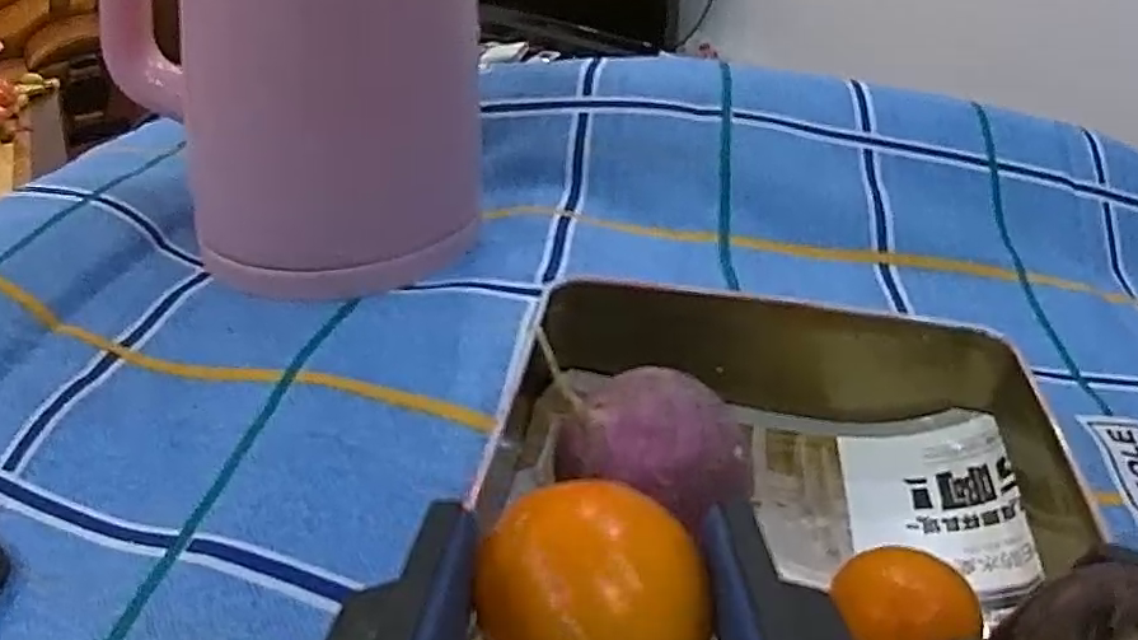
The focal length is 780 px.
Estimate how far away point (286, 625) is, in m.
0.17
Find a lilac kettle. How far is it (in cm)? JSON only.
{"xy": [317, 87], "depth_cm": 26.9}
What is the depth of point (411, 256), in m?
0.32
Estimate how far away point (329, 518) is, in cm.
20.1
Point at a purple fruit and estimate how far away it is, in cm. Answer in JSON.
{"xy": [656, 431], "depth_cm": 17.8}
